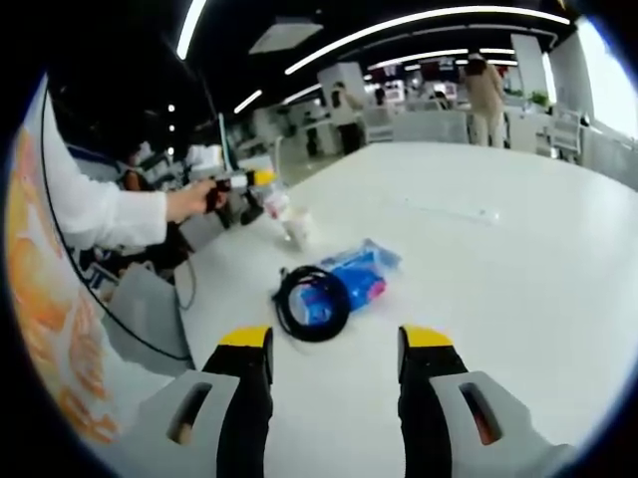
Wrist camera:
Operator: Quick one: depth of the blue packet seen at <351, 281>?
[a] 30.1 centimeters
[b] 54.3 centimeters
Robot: a
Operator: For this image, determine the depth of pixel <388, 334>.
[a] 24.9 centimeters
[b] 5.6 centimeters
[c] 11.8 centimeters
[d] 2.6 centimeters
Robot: a
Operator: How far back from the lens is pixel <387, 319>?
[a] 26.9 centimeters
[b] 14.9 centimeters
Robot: a
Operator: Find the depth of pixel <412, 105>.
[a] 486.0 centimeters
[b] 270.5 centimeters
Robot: b
